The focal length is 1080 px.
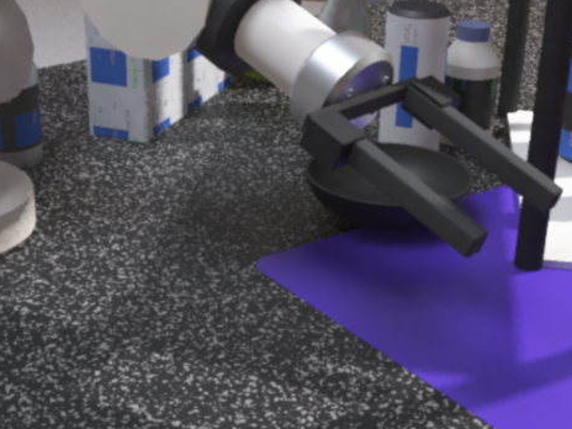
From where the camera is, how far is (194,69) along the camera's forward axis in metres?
1.032

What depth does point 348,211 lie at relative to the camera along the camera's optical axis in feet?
2.548

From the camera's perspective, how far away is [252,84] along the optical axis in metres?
1.127

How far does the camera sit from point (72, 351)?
25.16 inches

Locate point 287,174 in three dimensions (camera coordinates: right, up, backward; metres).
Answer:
(0.002, 0.033, -0.902)

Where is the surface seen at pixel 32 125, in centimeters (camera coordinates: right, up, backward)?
(-20.7, 7.3, -89.1)

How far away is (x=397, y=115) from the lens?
91.2 cm

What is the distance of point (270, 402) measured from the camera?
0.596m

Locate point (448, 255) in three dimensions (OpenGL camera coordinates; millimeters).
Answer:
(116, -30, -769)

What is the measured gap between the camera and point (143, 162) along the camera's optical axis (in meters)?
0.918

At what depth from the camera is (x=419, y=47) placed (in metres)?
0.883

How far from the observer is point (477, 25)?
95.0 cm
